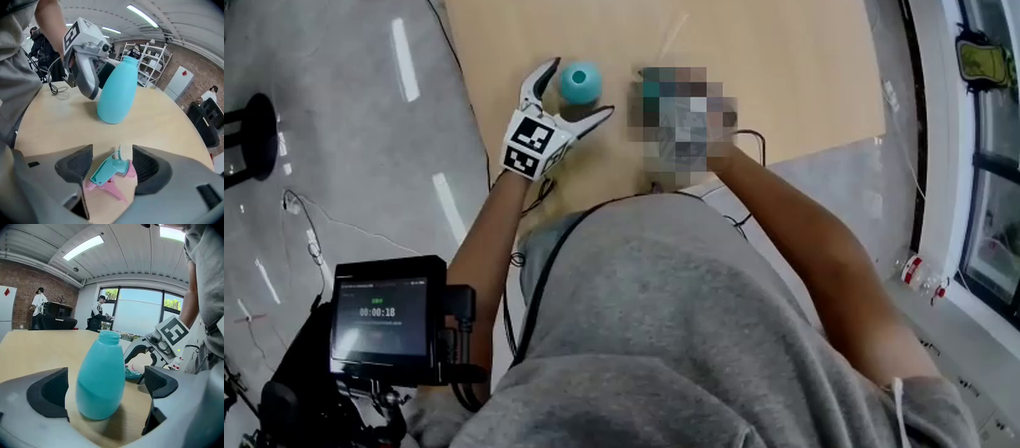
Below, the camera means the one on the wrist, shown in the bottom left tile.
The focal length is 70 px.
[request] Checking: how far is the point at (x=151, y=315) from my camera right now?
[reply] 6.8 ft
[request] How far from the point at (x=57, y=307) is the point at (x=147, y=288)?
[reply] 9.1 ft
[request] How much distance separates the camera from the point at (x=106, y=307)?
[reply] 8.9 ft
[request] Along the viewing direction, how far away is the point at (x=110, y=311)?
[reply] 8.7 ft
